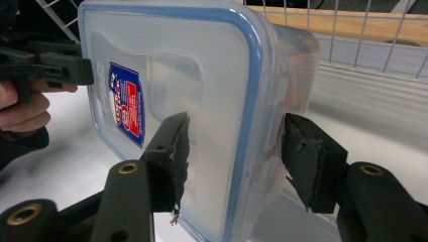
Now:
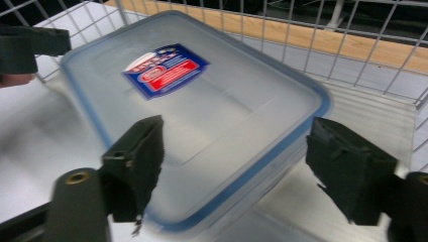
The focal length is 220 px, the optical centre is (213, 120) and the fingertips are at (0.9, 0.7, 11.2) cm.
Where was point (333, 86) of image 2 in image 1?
[390, 78]
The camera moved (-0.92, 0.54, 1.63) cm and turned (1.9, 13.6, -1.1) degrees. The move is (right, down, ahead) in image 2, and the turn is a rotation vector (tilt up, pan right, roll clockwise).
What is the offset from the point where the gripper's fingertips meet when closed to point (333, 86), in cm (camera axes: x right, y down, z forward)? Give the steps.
In image 1: (390, 78)
Lens distortion: small
Corrected for the turn = (390, 78) rotated by (-1.9, -13.6, 1.1) degrees = (317, 93)
Parallax in x = 317 - 333 = -16 px
Pixels from centre = 317 - 213 = 104 px
Depth = (focal length * move right - pixels from centre * move ahead) / parallax = (220 * (-0.92) - 104 * 1.63) / (-16) = (-202.4 - 169.52) / (-16) = -371.92 / (-16) = 23.2 cm
Right of the camera = (x - centre x) * depth / focal length = (333 - 213) * 23.2 / 220 = 12.7 cm
Down from the camera = (y - centre y) * depth / focal length = (86 - 120) * 23.2 / 220 = -3.6 cm
Offset = (right, down, depth) - fingertips = (12.7, -3.6, 23.2) - (0.9, 0.7, 11.2) = (11.8, -4.3, 12.0) cm
Between the fingers? no
